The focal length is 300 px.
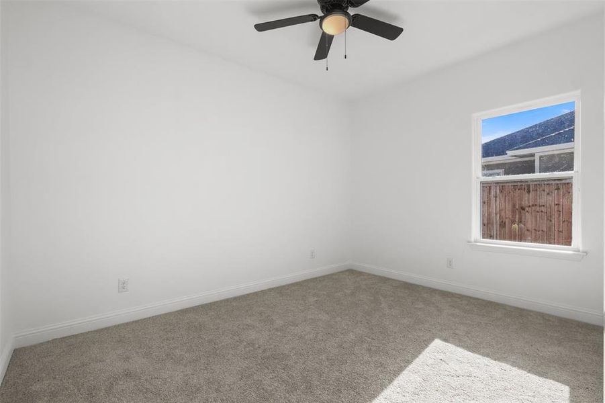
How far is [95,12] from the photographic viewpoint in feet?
7.96

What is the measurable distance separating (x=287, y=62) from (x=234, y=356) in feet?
9.54

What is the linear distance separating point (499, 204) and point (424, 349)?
1.89 meters

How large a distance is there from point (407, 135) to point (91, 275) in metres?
3.68

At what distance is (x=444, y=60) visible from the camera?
10.7ft

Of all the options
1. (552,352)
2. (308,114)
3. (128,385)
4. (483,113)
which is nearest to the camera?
(128,385)

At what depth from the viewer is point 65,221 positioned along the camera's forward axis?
232 centimetres

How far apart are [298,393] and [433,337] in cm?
121

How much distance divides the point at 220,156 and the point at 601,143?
11.1 feet

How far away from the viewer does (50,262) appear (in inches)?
89.1

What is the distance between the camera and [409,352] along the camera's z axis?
2.05m

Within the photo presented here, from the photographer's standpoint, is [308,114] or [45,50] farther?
[308,114]

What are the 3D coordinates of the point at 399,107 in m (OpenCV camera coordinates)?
(1.28, -1.23, 3.92)

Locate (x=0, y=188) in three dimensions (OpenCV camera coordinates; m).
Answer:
(-1.88, -0.08, 1.85)

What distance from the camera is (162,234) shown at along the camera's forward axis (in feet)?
9.18

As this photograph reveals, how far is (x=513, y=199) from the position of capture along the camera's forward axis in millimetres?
3039

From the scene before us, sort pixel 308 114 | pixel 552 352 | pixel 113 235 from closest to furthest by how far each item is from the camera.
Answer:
1. pixel 552 352
2. pixel 113 235
3. pixel 308 114

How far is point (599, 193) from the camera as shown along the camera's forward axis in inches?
95.5

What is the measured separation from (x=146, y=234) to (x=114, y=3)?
1883mm

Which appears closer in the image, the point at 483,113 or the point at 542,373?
the point at 542,373

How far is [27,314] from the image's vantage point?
2184 millimetres

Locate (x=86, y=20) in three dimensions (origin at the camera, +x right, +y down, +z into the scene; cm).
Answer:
(-175, -146, 241)
